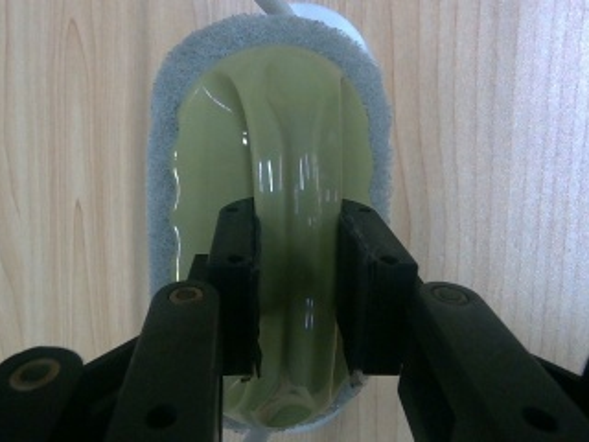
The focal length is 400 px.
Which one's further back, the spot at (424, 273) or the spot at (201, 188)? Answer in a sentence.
Of the spot at (424, 273) and the spot at (201, 188), the camera is farther from the spot at (424, 273).
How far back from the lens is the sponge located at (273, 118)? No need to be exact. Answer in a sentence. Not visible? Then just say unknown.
The distance from the camera to the sponge located at (273, 118) is 10 cm.
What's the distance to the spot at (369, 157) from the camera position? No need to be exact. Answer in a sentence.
In this image, the depth of the spot at (369, 157) is roughly 13 cm.
